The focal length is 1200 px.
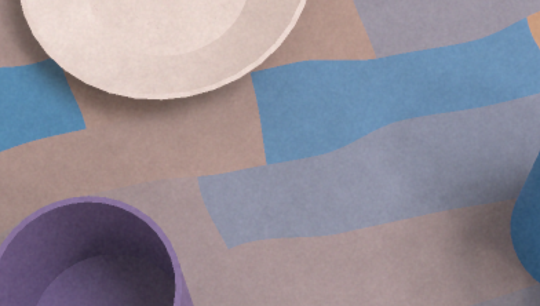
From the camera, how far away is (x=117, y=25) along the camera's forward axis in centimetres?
69.0

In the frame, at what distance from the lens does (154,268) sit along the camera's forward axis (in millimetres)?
634

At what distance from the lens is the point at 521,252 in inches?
24.62

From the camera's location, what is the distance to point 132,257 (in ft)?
2.088

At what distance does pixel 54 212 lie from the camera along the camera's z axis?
0.566m

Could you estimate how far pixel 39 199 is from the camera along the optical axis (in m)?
0.655

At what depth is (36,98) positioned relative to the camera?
2.226ft
